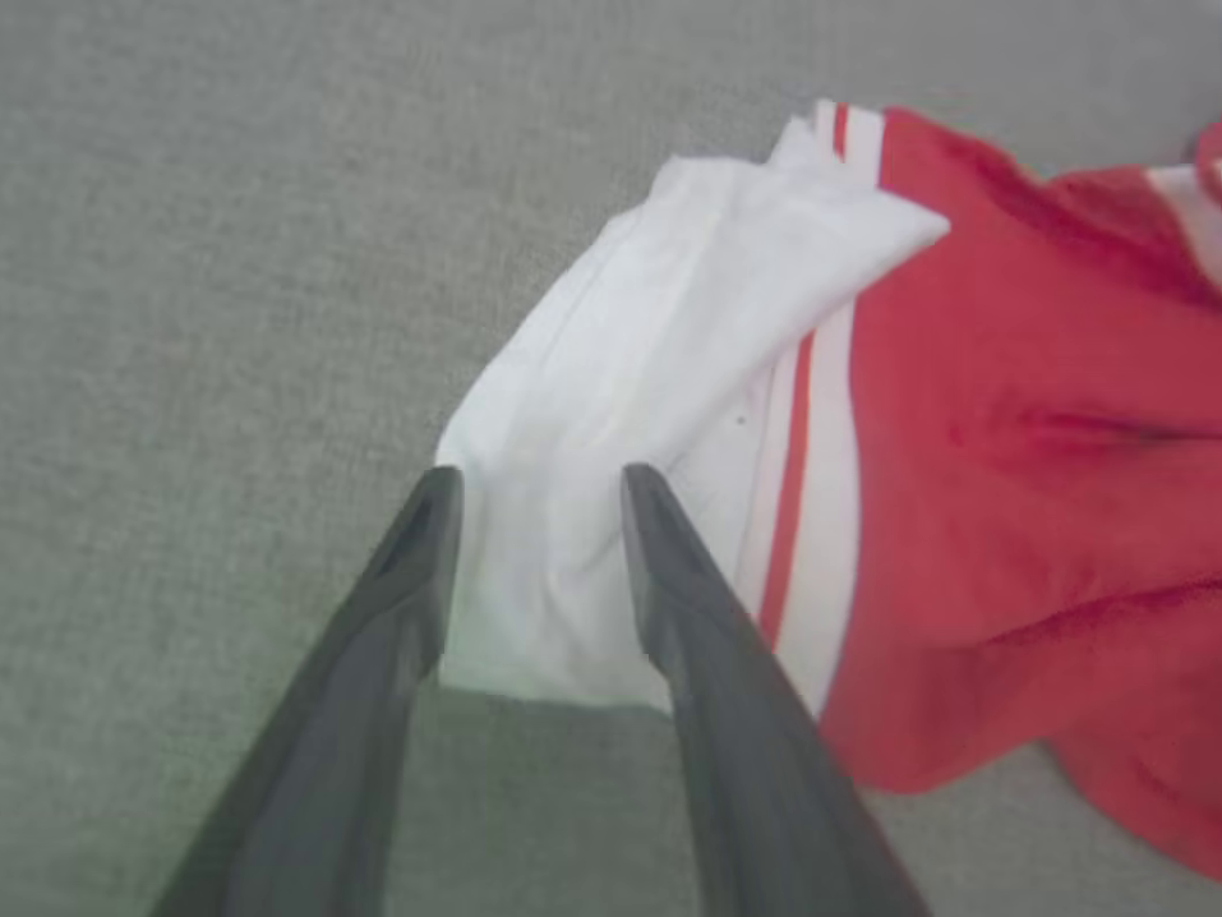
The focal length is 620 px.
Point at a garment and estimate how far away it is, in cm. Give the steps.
Pixel: (626, 381)
Opposite edges: (514, 335), (753, 476)
Size in the image = sqrt((753 - 514)^2 + (476 - 335)^2) = 277 px
Actual size: about 5.5 cm
Distance = focal length * actual size / size in the image = 620 * 5.5 / 277 = 12.3 cm
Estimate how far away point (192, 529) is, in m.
0.112
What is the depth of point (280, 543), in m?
0.114
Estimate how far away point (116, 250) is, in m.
0.121
